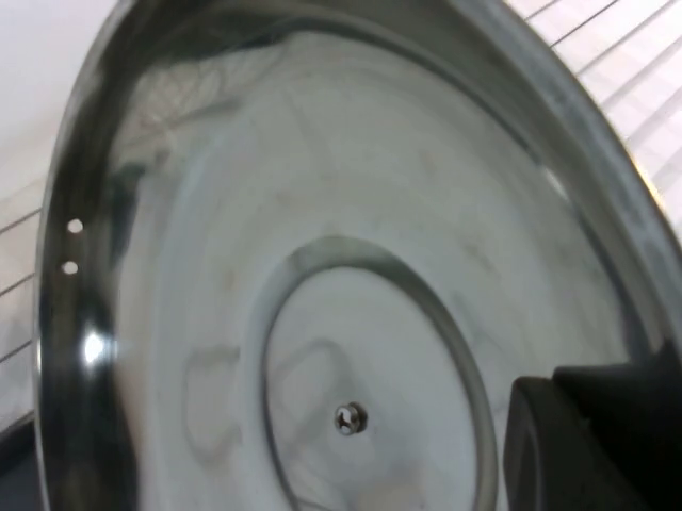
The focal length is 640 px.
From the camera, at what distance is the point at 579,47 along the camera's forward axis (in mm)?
646

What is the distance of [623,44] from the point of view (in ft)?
2.17

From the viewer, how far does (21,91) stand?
1.486 feet

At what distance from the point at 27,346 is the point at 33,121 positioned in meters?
0.17

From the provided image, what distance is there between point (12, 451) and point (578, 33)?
2.044ft

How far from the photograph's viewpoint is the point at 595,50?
2.131 feet

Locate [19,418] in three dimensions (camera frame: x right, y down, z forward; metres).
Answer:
(-0.188, 0.094, 0.376)

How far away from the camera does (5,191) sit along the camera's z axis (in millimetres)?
457

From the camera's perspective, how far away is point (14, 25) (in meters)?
0.44

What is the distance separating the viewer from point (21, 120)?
461 mm

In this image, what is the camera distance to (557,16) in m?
0.67

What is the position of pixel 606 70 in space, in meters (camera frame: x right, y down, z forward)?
(0.260, -0.185, 0.633)

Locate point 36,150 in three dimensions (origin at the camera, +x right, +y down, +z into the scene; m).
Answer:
(-0.223, -0.079, 0.470)

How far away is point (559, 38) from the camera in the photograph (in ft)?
2.13

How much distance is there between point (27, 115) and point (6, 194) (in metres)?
0.06
